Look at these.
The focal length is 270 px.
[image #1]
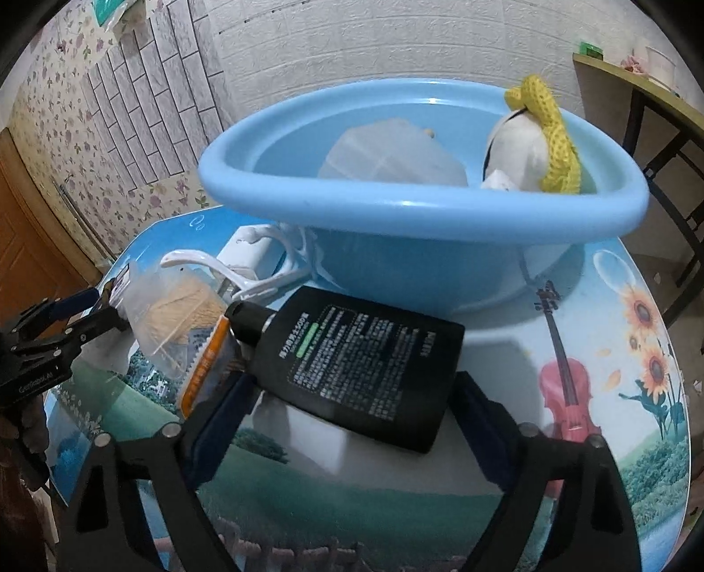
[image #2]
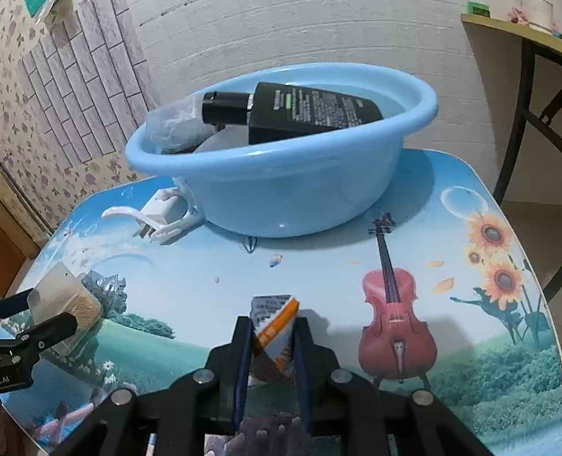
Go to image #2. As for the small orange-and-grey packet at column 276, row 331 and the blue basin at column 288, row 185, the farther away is the blue basin.
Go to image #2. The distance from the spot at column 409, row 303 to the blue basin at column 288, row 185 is 101 millimetres.
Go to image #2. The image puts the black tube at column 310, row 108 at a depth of 161 millimetres.
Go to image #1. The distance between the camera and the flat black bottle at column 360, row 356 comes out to 110 millimetres.
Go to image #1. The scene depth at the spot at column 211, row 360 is 105 millimetres.
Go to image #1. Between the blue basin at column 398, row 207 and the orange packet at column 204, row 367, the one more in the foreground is the blue basin.
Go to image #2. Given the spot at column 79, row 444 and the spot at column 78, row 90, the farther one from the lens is the spot at column 78, row 90.
